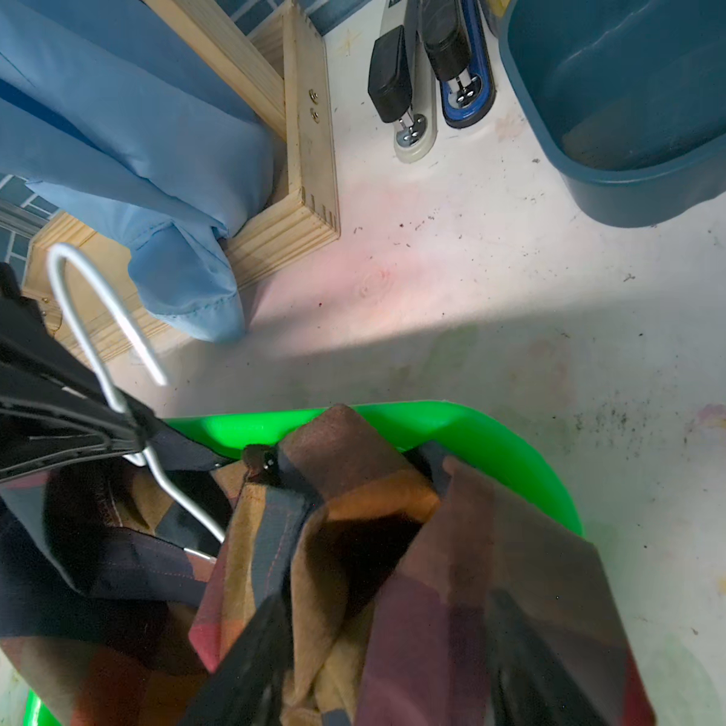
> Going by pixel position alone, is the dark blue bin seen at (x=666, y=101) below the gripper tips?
no
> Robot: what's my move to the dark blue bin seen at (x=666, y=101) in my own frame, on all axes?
17.6 cm to the right, 11.7 cm up, 23.3 cm forward
